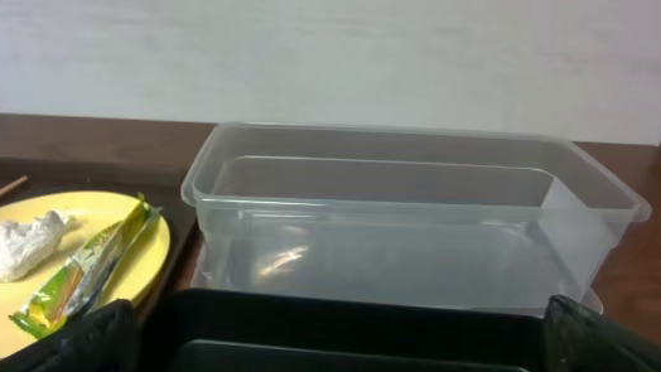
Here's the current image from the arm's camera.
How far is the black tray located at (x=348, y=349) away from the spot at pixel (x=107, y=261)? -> Approx. 7.7 in.
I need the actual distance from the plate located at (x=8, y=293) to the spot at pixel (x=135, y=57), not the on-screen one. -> Approx. 14.1 in.
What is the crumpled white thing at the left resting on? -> a yellow plate
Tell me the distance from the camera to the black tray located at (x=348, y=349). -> Approx. 10.9 in.
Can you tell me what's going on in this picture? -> An empty clear plastic tub sits on a dark brown surface in front of a pale wall, with a yellow plate holding a shiny green and yellow packet and a crumpled white item to the left, and a black container in the foreground.
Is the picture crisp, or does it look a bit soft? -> a bit soft and blurry
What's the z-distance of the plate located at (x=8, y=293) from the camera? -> Approx. 11.9 in.
